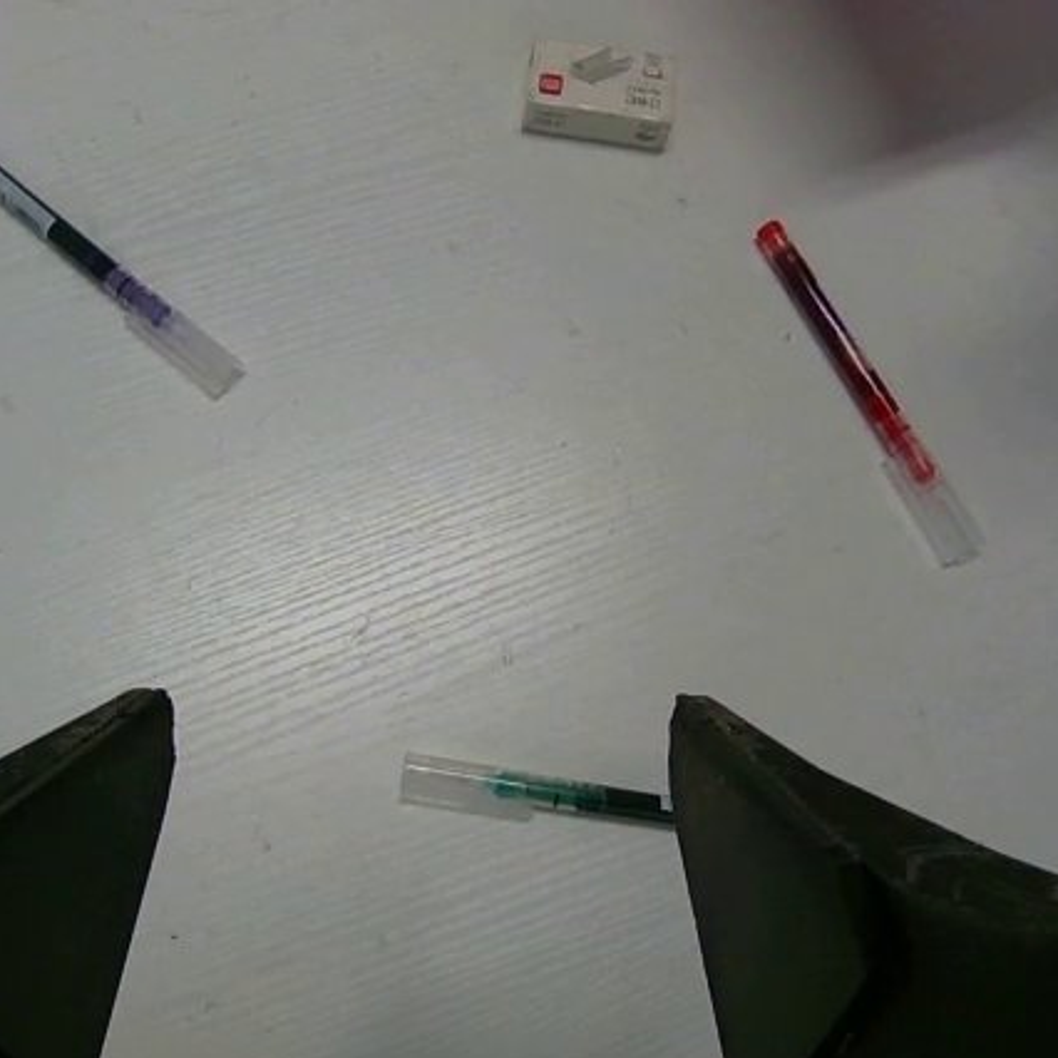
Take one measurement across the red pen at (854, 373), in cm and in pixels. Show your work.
Physical size: about 14.3 cm
Edge pixels: (765, 224), (966, 559)
Size in pixels = sqrt((966 - 765)^2 + (559 - 224)^2) = 391 px
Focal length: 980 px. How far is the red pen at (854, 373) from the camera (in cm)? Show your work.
Distance = focal length * physical size / size in pixels = 980 * 14.3 / 391 = 35.8 cm
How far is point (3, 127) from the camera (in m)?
0.354
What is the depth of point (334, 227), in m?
0.356
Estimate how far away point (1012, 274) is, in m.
0.372
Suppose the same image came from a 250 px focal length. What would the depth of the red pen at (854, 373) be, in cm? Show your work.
Distance = focal length * physical size / size in pixels = 250 * 14.3 / 391 = 9.1 cm
